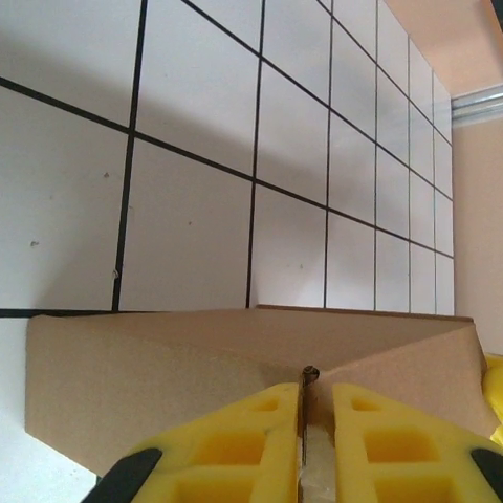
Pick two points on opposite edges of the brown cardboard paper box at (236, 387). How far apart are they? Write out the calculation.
True span ≈ 20.5 cm
Edges: (26, 396), (481, 377)
Span in the image = √((481 − 26)² + (396 − 377)²) = 455 px
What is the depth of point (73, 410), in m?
0.161
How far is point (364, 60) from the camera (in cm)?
46.8
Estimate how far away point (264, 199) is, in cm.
31.8
